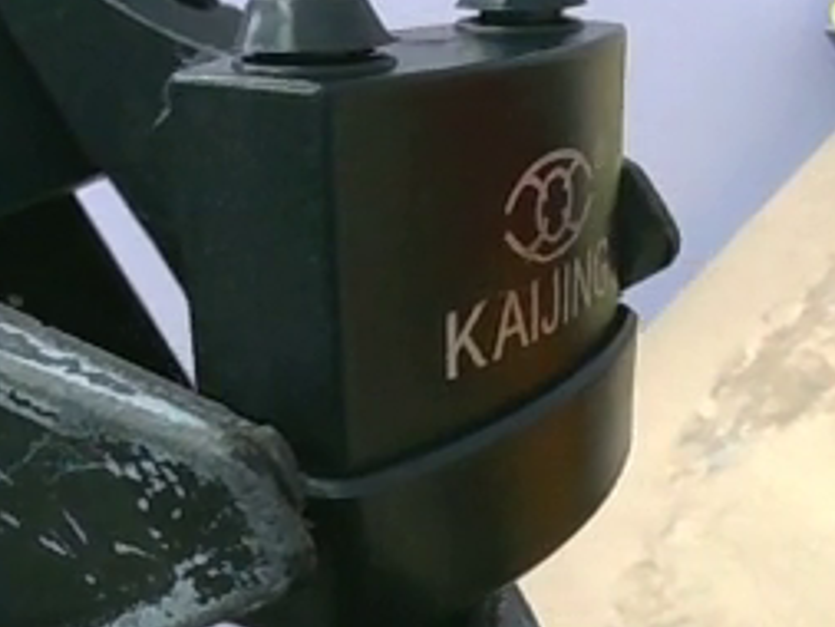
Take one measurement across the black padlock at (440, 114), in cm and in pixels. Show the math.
Real size ≈ 4.1 cm
Edge pixels: (164, 163), (623, 83)
Size in pixels = √((623 − 164)² + (163 − 83)²) = 466 px
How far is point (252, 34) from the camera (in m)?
0.098
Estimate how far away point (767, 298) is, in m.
0.680
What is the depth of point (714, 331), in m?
0.696
